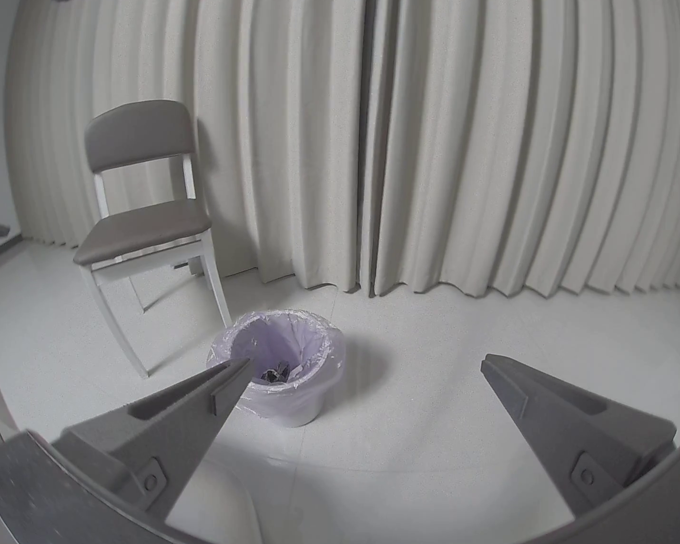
Q1. What's the depth of the surface at (551, 362) in this frame?
A1. 68.2 cm.

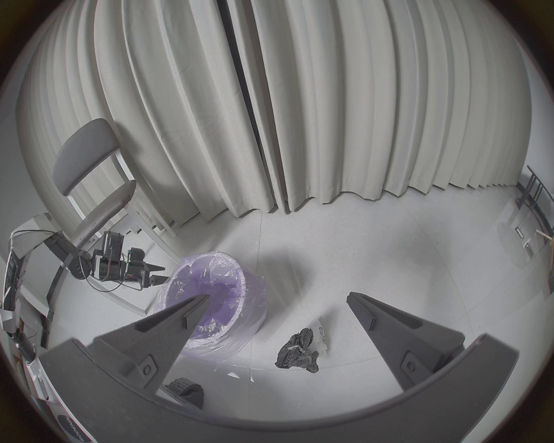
Q2. What's the depth of the surface at (309, 351) in this frame?
A2. 26.3 cm.

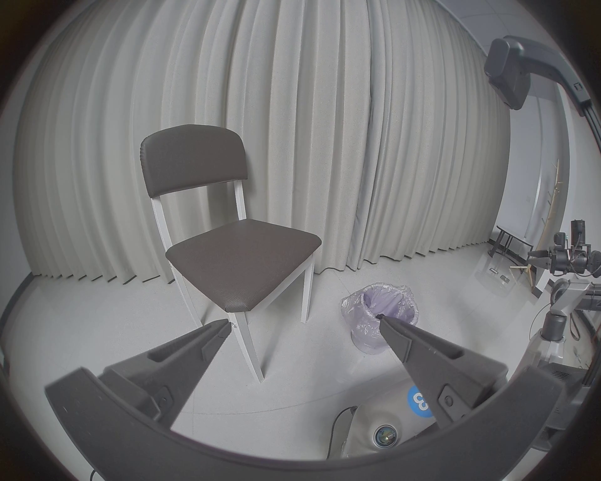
Q3. What's the depth of the surface at (254, 137) in this frame?
A3. 64.2 cm.

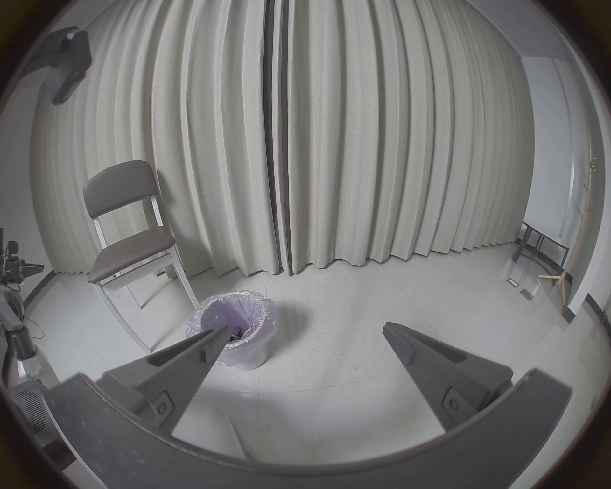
Q4. What's the depth of the surface at (425, 223) in this frame?
A4. 101.4 cm.

